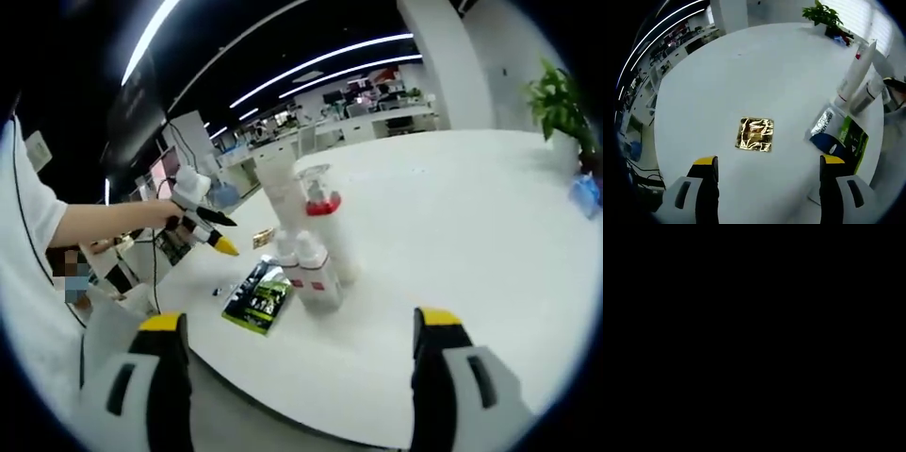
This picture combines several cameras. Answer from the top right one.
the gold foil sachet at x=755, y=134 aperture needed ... 63 mm
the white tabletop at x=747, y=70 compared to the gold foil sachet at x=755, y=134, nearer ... The gold foil sachet
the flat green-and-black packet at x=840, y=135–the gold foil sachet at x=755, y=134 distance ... 173 mm
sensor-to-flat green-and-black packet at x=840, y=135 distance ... 158 mm
